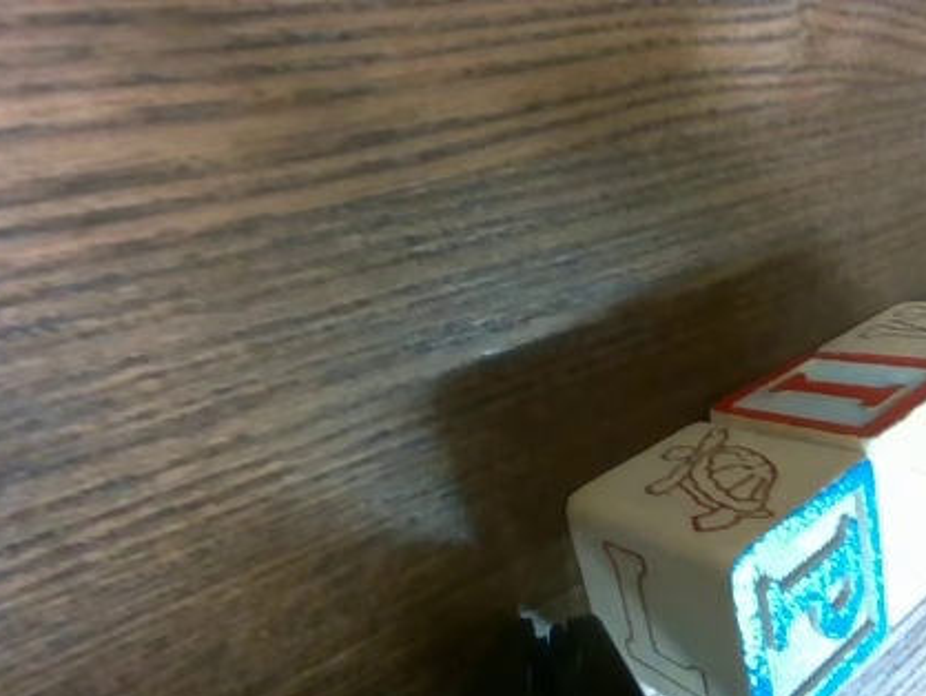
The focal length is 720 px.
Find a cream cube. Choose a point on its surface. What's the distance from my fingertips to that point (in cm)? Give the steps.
Where the fingertips would meet: pixel (550, 655), depth ~ 9.5 cm
Cream cube: pixel (725, 528), depth ~ 8.6 cm
Ahead = object depth - fingertip depth = 8.6 - 9.5 = -0.9 cm
Right of the fingertips ~ 2.1 cm
Down from the fingertips ~ -1.8 cm
Total distance = sqrt(ahead**2 + right**2 + down**2) = sqrt((-0.9)**2 + 2.1**2 + (-1.8)**2) = 2.9 cm
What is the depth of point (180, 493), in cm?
7.3
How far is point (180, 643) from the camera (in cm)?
7.5
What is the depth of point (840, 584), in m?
0.092
